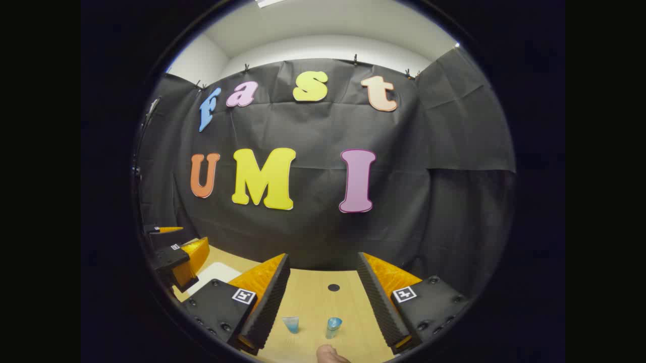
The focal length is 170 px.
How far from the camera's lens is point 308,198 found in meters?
0.75

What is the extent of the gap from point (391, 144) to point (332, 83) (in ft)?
1.60

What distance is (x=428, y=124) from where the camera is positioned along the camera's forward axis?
70.8 centimetres

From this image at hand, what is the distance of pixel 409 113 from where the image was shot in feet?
2.26

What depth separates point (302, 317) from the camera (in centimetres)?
44.2

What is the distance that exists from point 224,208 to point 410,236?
3.353ft

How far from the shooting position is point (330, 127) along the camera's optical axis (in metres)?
0.71

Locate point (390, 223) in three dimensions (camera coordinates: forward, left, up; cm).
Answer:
(77.6, -34.8, -15.1)

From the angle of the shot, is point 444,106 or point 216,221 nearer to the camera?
point 444,106

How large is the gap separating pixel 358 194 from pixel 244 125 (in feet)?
2.28

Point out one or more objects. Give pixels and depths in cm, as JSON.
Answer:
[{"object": "light wooden table", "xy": [313, 297], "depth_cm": 57.4}, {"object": "white suitcase", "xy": [214, 272], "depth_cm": 61.5}]

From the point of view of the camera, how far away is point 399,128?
27.45 inches

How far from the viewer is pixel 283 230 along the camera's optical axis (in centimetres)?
77.4

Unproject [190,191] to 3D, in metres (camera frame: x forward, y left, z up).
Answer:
(0.808, 0.840, 0.035)

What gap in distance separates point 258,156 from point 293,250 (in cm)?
55.4

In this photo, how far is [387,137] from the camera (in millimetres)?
703
